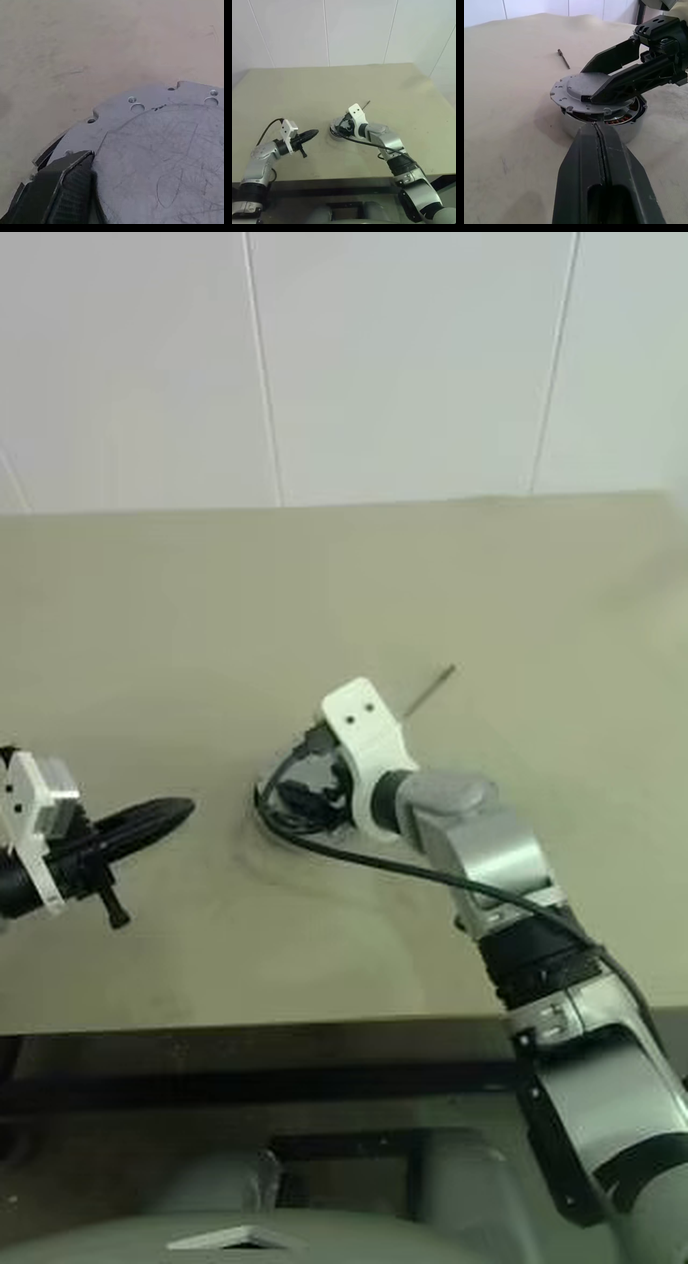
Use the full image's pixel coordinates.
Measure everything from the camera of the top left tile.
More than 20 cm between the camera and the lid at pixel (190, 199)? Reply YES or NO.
NO
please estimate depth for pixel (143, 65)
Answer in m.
0.160 m.
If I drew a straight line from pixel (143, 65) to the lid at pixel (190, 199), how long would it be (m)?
Just about 0.087 m.
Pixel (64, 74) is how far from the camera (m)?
I'd estimate 0.160 m.
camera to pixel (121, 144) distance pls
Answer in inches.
It's about 4.0 in away.
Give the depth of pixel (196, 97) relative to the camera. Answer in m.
Approximately 0.114 m.
